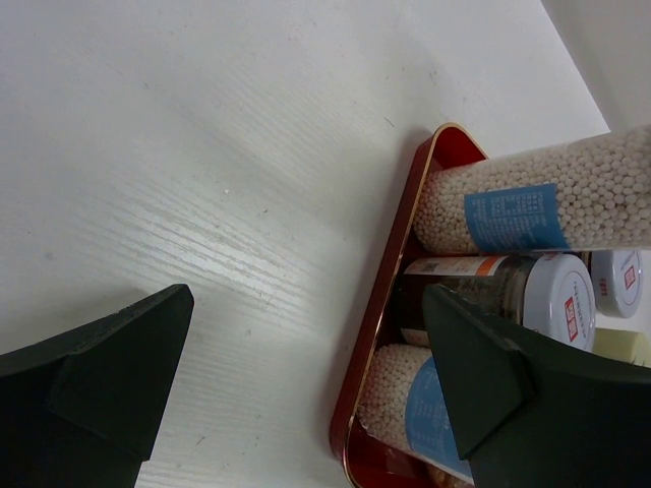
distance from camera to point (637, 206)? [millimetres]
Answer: 170
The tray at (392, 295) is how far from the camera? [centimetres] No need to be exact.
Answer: 25
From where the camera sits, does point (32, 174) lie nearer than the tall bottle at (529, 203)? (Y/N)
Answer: Y
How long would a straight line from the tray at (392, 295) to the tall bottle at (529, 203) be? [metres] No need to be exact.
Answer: 0.09
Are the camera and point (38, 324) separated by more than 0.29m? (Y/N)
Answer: N
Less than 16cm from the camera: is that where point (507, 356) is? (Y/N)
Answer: Y
